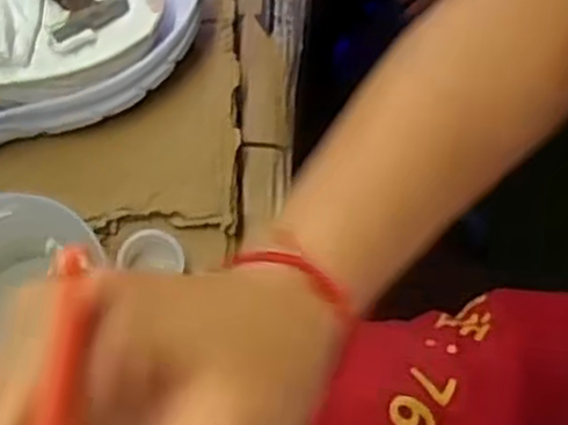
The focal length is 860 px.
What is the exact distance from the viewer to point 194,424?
0.183 m

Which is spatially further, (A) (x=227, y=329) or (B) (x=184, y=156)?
(B) (x=184, y=156)

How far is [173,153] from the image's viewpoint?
51.0 cm

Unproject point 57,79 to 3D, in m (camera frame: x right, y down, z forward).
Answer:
(-0.127, -0.075, 0.473)

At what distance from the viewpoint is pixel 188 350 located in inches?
7.50

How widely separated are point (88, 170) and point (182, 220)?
0.066 metres

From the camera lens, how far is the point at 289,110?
0.539m

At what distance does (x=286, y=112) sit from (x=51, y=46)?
0.491ft

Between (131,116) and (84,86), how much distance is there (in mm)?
41

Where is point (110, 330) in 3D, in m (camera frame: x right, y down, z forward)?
(-0.037, 0.025, 0.183)

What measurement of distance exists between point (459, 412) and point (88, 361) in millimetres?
361

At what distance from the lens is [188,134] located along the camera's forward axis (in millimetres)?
511

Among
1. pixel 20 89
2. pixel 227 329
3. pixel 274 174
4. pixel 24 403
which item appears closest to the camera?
pixel 24 403

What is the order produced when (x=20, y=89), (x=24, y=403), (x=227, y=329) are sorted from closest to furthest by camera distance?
(x=24, y=403), (x=227, y=329), (x=20, y=89)

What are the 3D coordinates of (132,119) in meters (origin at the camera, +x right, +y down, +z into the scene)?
(-0.091, -0.056, 0.513)

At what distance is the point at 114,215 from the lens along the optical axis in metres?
0.486

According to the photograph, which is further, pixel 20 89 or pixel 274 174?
pixel 274 174

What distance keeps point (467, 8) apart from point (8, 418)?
0.769 feet

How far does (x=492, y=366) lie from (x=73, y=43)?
0.308 metres

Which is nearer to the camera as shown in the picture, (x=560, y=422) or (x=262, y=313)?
(x=262, y=313)

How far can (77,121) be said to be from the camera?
0.495 meters

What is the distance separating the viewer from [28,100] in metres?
0.474

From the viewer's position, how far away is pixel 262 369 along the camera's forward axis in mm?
199
